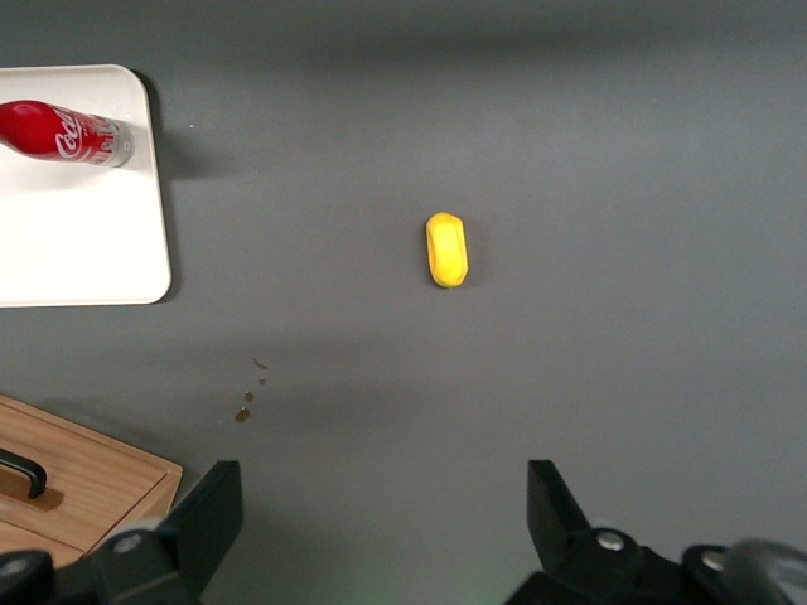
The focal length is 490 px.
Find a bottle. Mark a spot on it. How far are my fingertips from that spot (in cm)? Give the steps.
Where the fingertips would meet: pixel (378, 470), depth ≈ 15.5 cm
Bottle: pixel (43, 131), depth ≈ 42.5 cm
Ahead = object depth − fingertip depth = 42.5 − 15.5 = 27.0 cm
Right of the fingertips ≈ -31.3 cm
Down from the fingertips ≈ -20.5 cm
Total distance = √(ahead² + right² + down²) = √(27.0² + (-31.3)² + (-20.5)²) = 46.1 cm
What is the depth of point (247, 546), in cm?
64.8
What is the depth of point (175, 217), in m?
0.562
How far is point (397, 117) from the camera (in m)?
0.534
